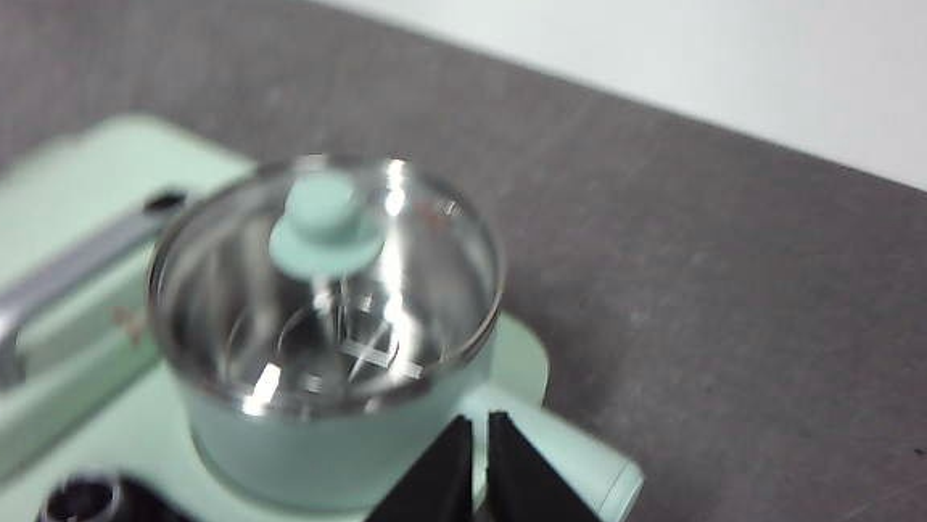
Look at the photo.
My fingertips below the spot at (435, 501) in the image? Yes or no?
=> no
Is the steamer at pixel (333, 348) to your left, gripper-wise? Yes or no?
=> yes
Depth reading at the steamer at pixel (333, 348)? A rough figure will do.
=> 14 inches
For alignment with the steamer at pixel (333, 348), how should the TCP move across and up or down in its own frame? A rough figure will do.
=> 3 inches left, 4 inches down
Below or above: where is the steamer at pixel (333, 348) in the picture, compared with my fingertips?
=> above
